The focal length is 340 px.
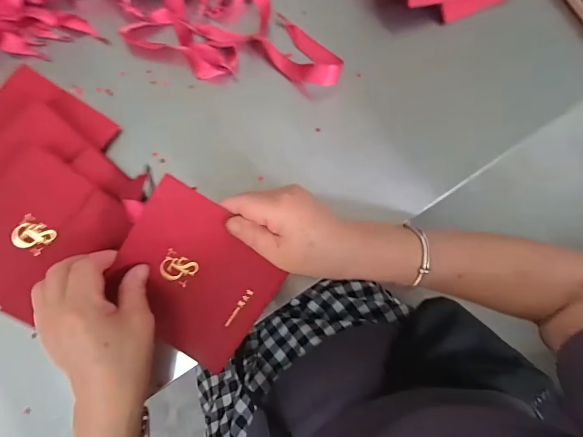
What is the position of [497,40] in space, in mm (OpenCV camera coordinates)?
(253, -222, 458)

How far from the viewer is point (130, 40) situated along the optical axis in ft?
1.24

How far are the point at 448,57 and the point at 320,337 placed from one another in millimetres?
410

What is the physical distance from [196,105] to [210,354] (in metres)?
0.27

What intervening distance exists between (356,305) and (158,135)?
33.0cm

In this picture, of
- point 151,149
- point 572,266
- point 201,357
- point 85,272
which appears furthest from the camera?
point 151,149

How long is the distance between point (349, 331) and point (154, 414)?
89.9cm

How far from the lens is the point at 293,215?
268 millimetres

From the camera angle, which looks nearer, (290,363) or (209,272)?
(209,272)

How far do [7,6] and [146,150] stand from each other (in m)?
0.24

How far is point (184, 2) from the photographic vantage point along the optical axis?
0.39m

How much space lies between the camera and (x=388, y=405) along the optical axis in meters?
0.33

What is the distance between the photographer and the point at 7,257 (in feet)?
0.95

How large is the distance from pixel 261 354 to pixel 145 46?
41.0 cm

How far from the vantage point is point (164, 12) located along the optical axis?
40.0 cm

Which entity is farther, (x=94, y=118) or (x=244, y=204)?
(x=94, y=118)

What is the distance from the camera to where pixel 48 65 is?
36.8 cm

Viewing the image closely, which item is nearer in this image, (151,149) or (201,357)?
(201,357)

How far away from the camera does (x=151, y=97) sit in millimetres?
371

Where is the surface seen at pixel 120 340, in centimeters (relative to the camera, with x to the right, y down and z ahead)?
(-12.6, 9.0, 24.0)

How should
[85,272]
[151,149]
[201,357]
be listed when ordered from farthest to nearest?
1. [151,149]
2. [201,357]
3. [85,272]

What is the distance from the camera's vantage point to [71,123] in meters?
0.33

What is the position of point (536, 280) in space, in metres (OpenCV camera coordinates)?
(0.194, 0.050, 0.298)
